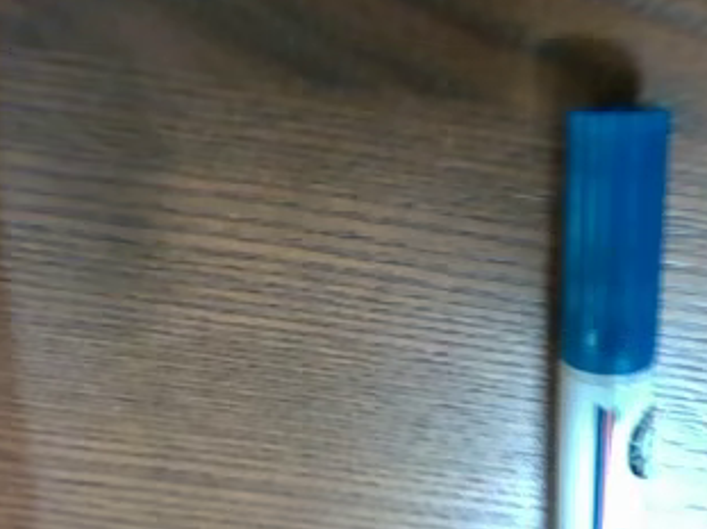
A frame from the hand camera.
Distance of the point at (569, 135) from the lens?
About 103 mm from the camera.

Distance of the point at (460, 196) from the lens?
About 117 mm from the camera.

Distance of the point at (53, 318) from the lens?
About 131 mm from the camera.

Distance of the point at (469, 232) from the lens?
About 118 mm from the camera.

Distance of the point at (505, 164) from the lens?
About 114 mm from the camera.

